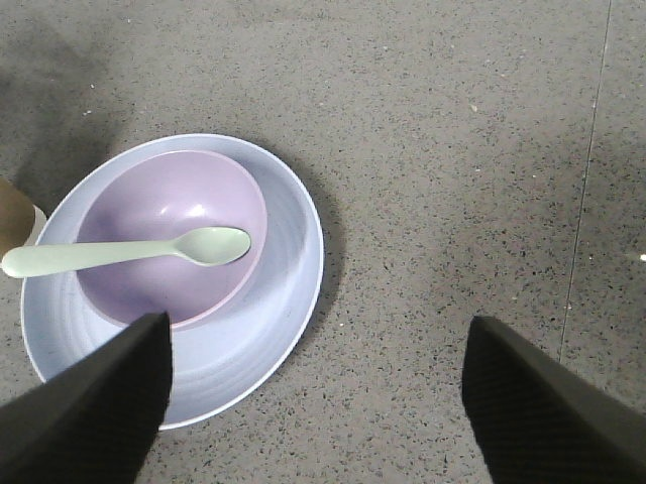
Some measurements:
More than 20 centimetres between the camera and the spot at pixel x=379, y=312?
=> yes
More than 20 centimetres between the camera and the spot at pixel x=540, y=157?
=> yes
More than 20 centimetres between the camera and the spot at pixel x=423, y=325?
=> yes
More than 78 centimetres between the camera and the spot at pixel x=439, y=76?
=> no
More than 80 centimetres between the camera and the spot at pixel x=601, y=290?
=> no
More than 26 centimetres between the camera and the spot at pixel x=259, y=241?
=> yes
